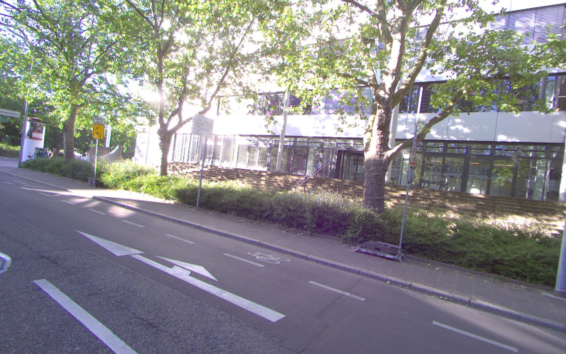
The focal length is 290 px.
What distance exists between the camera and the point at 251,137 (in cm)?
2738

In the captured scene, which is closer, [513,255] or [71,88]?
[513,255]

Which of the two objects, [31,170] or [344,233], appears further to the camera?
[31,170]

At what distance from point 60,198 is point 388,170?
1165 cm

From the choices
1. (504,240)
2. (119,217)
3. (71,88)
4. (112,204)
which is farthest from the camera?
(71,88)

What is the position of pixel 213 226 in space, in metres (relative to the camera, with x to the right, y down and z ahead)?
(-2.13, 1.22, 8.81)

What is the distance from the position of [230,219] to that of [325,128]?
14.7 metres

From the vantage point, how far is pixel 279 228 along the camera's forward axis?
9.47 metres

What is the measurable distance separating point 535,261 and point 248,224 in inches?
296

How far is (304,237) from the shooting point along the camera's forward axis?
861 centimetres

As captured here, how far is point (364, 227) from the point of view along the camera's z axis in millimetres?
8287

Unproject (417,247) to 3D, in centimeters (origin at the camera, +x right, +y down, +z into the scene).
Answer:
(342, 153, 744)

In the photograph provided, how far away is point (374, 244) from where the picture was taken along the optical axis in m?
7.40

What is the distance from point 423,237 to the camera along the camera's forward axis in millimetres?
7474

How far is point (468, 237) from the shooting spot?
7.55 metres

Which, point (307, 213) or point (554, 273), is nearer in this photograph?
point (554, 273)

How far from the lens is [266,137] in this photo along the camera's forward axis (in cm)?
3106

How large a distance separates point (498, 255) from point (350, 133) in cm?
1600

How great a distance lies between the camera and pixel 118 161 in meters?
18.3

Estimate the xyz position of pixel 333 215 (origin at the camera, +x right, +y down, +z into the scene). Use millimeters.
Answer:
(1456, 882, 8651)

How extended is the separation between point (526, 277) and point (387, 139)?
4.55 m

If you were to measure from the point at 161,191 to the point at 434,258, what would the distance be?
10808 millimetres

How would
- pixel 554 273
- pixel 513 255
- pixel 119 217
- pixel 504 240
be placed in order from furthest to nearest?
pixel 119 217 → pixel 504 240 → pixel 513 255 → pixel 554 273
